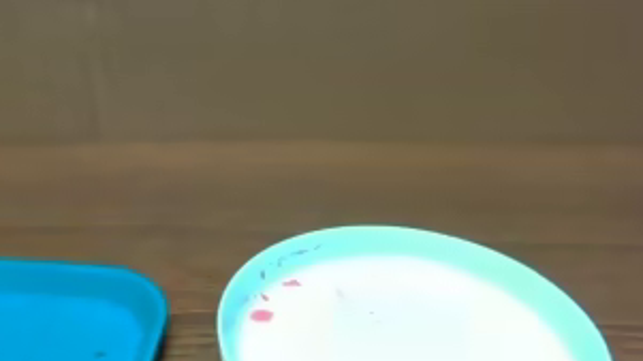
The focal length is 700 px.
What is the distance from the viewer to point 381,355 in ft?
1.246

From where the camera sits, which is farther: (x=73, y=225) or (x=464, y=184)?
(x=464, y=184)

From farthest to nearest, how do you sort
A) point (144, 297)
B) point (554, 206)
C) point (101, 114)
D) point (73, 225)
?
point (101, 114), point (554, 206), point (73, 225), point (144, 297)

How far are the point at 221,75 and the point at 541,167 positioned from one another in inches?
10.85

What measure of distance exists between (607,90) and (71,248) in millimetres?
459

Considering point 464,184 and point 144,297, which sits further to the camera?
point 464,184

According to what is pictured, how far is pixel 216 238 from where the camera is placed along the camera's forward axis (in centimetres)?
48.3

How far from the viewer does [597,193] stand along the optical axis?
56.5 centimetres

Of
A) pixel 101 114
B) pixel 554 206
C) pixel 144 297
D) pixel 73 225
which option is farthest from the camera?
pixel 101 114

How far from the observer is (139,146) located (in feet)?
2.018

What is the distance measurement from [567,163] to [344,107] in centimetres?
18.5

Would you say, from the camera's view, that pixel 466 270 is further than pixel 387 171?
No

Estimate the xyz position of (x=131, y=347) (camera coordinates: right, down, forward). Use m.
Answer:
(-0.105, 0.092, 0.372)

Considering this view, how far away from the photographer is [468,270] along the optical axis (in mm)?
437

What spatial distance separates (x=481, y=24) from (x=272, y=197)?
0.227 m

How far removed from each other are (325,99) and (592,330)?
1.044 feet

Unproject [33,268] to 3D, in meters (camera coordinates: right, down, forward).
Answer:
(-0.180, 0.055, 0.411)

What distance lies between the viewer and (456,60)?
612 mm

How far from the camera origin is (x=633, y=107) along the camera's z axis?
640mm

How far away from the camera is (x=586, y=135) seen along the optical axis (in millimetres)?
649

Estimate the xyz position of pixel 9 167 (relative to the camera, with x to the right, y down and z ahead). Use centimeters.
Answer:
(-27.2, -1.1, 56.9)

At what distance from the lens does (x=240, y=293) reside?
0.387m

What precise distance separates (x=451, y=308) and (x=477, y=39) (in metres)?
0.271
